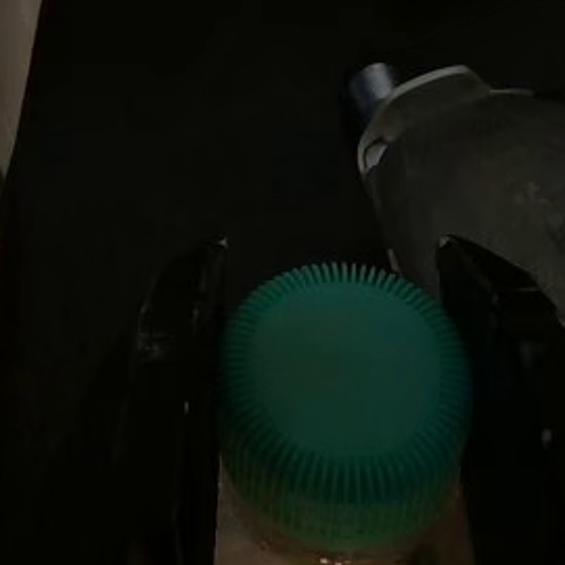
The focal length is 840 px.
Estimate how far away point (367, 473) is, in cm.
8.7
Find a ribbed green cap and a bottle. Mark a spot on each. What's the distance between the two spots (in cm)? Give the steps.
Ribbed green cap: at (344, 365), depth ≈ 9.3 cm
Bottle: at (344, 553), depth ≈ 8.9 cm
Gap in the image plane ≈ 1.9 cm
Depth gap = 9.3 - 8.9 = 0.4 cm
Total distance = √(gap in the image plane² + depth gap²) = √(1.9² + 0.4²) = 1.9 cm
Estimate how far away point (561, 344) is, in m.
0.084
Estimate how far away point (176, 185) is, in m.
0.663
